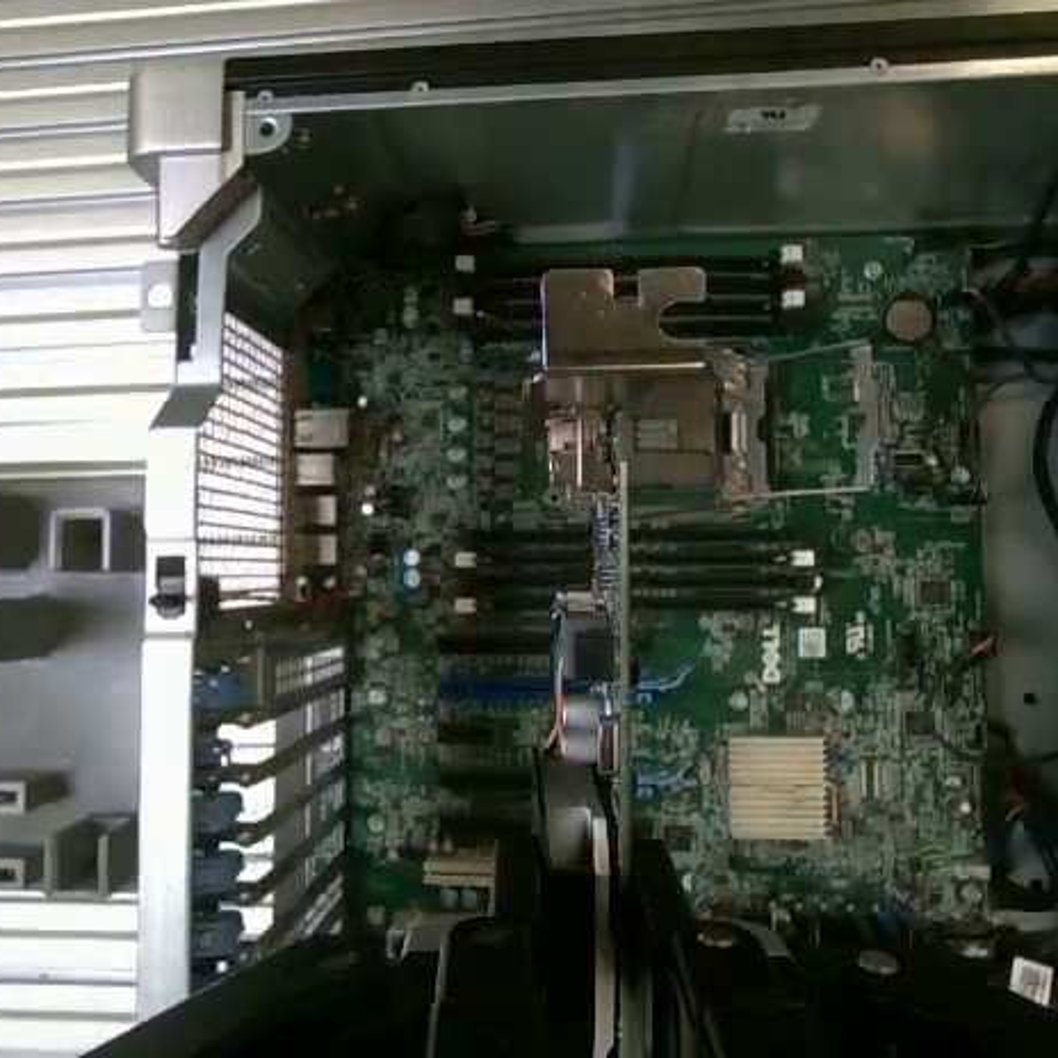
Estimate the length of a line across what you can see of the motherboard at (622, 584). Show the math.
Physical size ≈ 29.1 cm
Edges: (339, 589), (982, 578)
Apparent size = √((982 − 339)² + (589 − 578)²) = 643 px
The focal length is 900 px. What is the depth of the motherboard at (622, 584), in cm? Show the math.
Distance = focal length × physical size ÷ apparent size = 900 × 29.1 ÷ 643 = 40.7 cm
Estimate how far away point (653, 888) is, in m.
0.115
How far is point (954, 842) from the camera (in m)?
0.392
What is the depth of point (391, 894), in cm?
41.4
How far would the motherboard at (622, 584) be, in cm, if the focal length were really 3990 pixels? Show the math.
Distance = focal length × physical size ÷ apparent size = 3990 × 29.1 ÷ 643 = 180.6 cm
